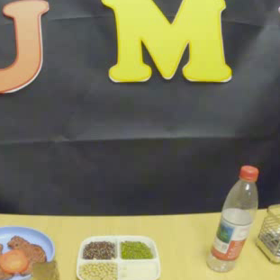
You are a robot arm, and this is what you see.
Q: hey which is further back, pixel (224, 131) or pixel (249, 200)
Reply in plain English.
A: Between pixel (224, 131) and pixel (249, 200), the one lying at greater depth is pixel (224, 131).
Q: How far apart are pixel (93, 105) and pixel (224, 131) in real space, point to point? Reply in plain English.
A: As the crow flies, pixel (93, 105) to pixel (224, 131) is 39.2 cm.
Q: Camera distance of pixel (38, 3)? Reply in plain English.
A: The depth of pixel (38, 3) is 67.8 cm.
Q: Estimate the true distance between pixel (2, 158) and pixel (180, 8). Reply in plain English.
A: The estimated distance from pixel (180, 8) to pixel (2, 158) is 70.8 cm.
Q: Camera-to-pixel (93, 105) range? Reply in plain English.
A: The range from the camera to pixel (93, 105) is 76.5 cm.
Q: What's the distance from my viewpoint to pixel (12, 134)? Reply in plain English.
A: Seen from the camera, pixel (12, 134) lies at a depth of 73.1 cm.
